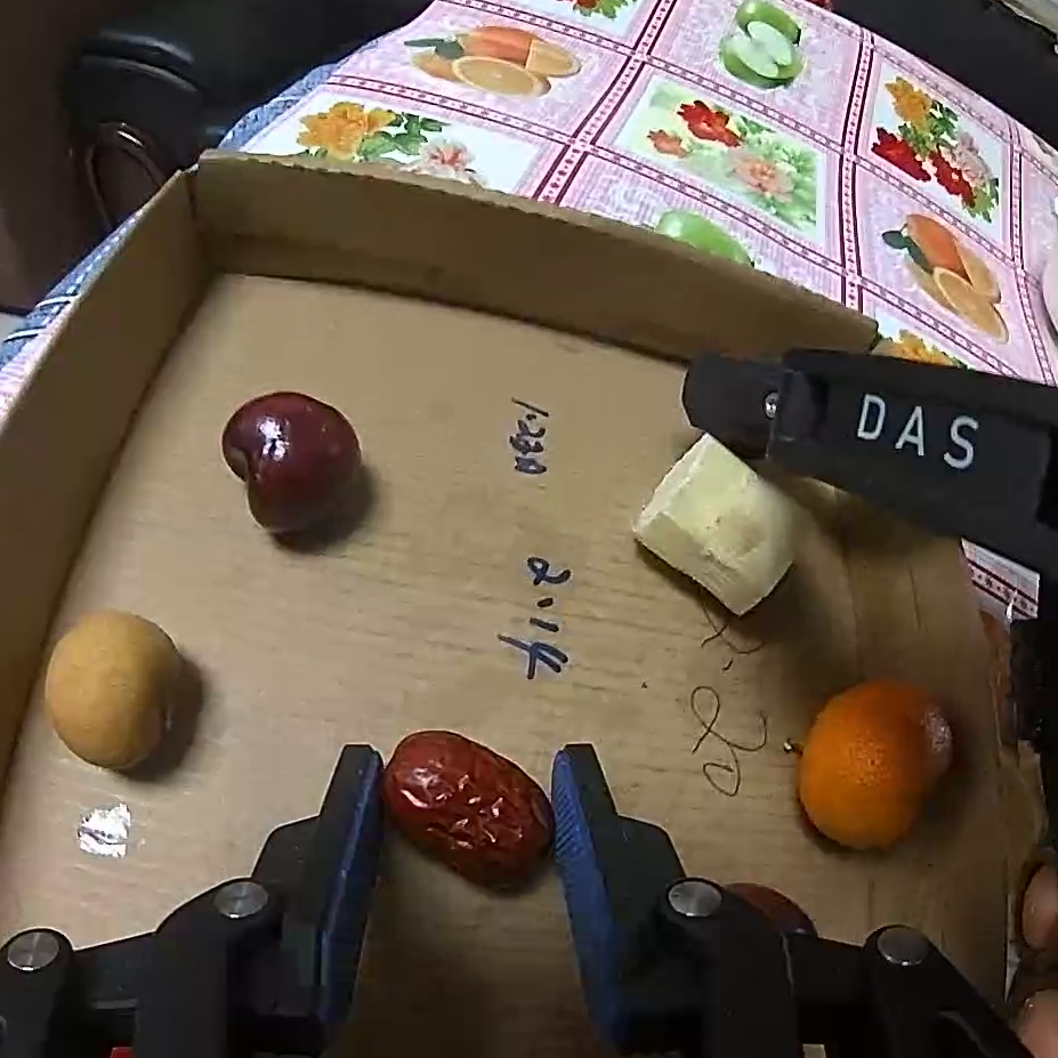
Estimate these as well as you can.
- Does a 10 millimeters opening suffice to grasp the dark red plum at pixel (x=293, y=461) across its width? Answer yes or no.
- no
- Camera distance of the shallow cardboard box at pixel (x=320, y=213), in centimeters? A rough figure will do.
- 17 centimeters
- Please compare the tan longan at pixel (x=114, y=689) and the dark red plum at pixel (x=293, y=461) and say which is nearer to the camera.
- the tan longan
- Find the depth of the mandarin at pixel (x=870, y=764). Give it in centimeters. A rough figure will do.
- 12 centimeters
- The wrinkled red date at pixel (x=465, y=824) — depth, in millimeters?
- 113 millimeters
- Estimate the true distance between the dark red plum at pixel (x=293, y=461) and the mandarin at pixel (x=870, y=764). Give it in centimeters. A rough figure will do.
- 13 centimeters
